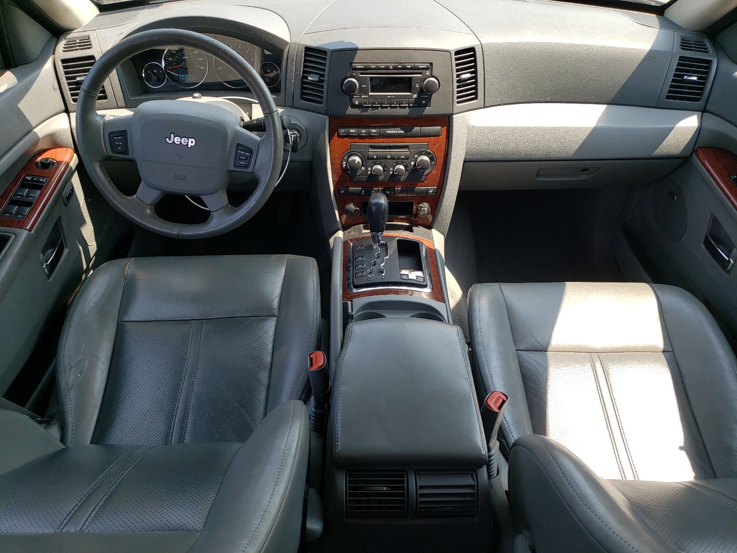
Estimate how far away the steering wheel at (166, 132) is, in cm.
104.4
